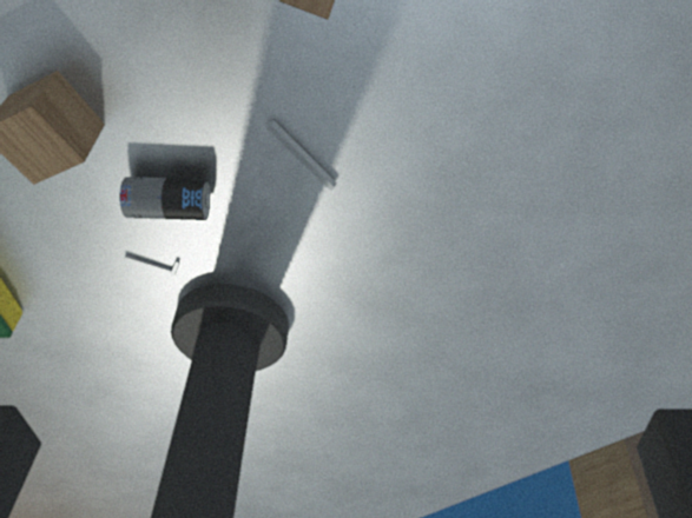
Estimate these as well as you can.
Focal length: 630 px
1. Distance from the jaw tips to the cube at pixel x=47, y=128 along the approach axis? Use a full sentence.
The remaining forward travel before the fingers are even with the cube at pixel x=47, y=128 is 9.0 inches.
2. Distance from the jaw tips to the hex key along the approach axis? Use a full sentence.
The remaining forward travel before the fingers are even with the hex key is 10.6 inches.
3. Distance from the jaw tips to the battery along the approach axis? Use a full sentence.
The remaining forward travel before the fingers are even with the battery is 9.7 inches.
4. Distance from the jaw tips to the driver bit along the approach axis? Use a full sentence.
The remaining forward travel before the fingers are even with the driver bit is 10.4 inches.
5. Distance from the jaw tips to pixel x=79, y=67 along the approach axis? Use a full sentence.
The remaining forward travel before the fingers are even with pixel x=79, y=67 is 10.5 inches.
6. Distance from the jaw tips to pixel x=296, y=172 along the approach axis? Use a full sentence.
The remaining forward travel before the fingers are even with pixel x=296, y=172 is 10.6 inches.
